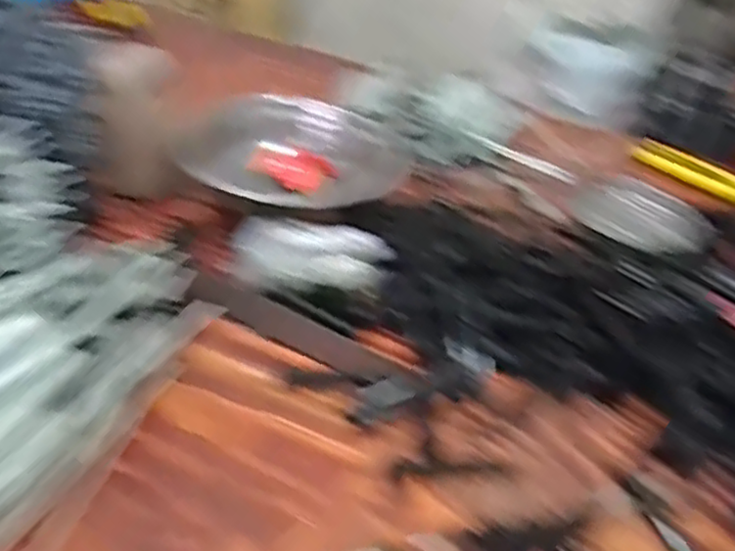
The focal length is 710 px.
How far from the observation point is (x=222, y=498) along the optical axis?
462mm

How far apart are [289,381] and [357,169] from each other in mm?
258

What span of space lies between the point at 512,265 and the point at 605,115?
0.89 m

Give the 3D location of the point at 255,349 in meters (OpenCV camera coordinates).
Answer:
(-0.088, 0.059, 0.554)

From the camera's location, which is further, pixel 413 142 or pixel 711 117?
pixel 711 117

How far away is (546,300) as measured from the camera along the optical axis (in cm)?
61.5

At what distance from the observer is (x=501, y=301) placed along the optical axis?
604mm

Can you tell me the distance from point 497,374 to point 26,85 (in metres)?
0.63

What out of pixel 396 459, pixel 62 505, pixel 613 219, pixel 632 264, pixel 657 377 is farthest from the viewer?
pixel 613 219

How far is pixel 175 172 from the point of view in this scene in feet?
2.56

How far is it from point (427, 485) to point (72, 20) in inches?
38.55

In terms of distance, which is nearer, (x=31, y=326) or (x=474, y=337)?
(x=31, y=326)

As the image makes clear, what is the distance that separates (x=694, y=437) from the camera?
0.53 meters

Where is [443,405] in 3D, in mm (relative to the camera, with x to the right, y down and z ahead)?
(58, 98, 536)

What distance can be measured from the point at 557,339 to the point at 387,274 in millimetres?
155

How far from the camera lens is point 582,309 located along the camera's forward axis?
61.4 centimetres

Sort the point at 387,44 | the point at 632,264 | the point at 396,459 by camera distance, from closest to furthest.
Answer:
the point at 396,459
the point at 632,264
the point at 387,44

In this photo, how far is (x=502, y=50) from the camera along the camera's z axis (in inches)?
79.39

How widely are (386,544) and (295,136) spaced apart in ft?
1.63

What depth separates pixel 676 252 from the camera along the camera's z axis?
727mm

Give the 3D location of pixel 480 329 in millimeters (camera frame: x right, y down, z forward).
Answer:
(92, 44, 582)

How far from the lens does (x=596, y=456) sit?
1.671 ft

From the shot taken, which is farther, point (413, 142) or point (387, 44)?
point (387, 44)
